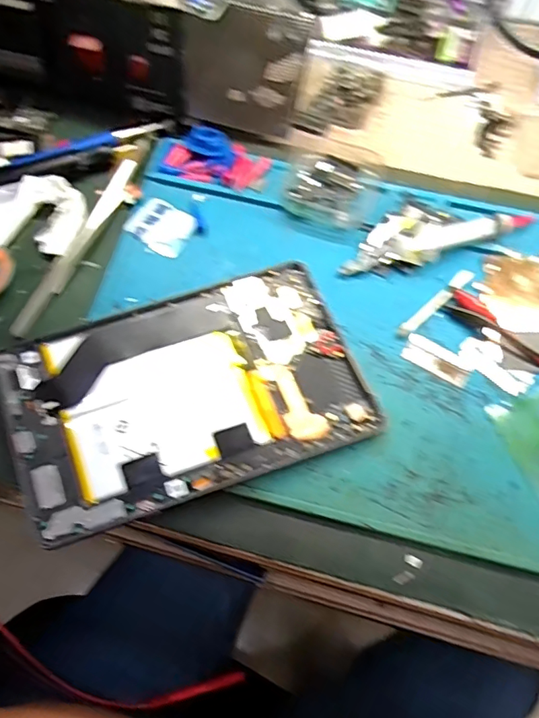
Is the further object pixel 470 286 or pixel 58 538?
pixel 470 286

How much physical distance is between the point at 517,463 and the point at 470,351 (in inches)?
2.95

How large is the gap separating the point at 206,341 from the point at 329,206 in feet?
0.455

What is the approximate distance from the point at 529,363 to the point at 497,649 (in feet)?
0.752

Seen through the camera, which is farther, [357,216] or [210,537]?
[357,216]

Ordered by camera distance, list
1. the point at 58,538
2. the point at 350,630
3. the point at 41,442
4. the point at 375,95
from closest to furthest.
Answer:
the point at 58,538, the point at 41,442, the point at 375,95, the point at 350,630

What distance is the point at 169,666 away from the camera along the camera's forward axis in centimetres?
42.5

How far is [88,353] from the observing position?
1.000ft

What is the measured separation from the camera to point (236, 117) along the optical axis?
411mm

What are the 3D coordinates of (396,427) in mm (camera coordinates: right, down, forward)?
(74, 42, 309)

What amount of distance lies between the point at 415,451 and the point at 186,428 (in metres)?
0.134

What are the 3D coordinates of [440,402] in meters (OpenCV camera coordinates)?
(0.103, 0.028, 0.324)

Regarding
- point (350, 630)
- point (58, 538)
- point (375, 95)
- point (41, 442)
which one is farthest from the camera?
point (350, 630)

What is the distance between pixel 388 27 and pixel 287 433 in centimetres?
37.8

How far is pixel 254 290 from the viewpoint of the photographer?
34.1 centimetres

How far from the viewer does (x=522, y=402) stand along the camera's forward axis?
0.328 meters

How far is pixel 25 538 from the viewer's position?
0.976 m

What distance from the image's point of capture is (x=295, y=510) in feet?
0.926

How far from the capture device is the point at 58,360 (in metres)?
0.300

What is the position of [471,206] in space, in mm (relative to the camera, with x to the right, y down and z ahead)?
(139, -103, 394)

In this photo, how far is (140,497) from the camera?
0.267 meters

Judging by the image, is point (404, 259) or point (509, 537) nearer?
point (509, 537)

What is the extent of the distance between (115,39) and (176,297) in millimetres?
174
